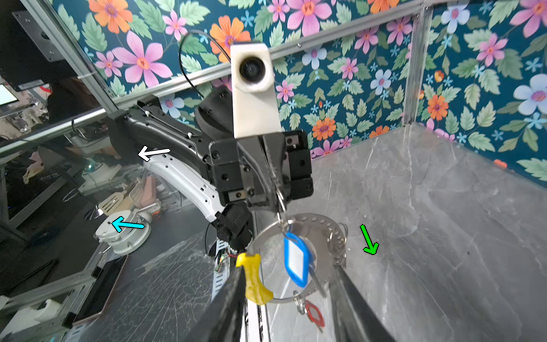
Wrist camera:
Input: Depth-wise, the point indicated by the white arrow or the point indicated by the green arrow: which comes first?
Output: The point indicated by the white arrow.
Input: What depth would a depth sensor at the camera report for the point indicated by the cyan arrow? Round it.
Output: 0.62 m.
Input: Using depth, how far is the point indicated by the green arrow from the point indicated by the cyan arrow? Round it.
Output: 0.78 m.
